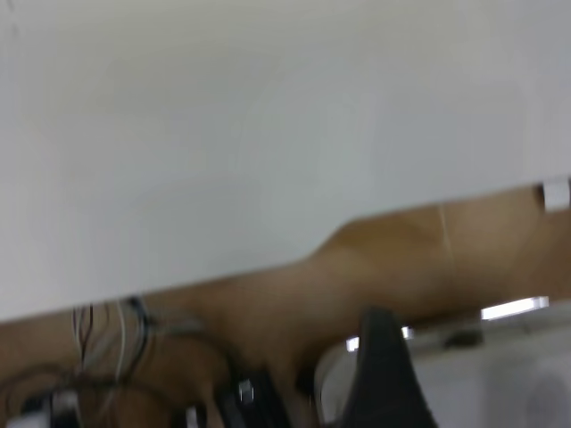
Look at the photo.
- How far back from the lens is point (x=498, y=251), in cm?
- 130.5 centimeters.
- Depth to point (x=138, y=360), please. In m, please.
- 1.243 meters.
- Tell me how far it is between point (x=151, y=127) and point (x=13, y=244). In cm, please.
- 13.8 centimeters.
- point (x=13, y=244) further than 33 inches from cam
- No.
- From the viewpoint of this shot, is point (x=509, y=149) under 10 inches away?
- No.
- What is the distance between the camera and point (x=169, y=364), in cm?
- 124.4 centimeters.
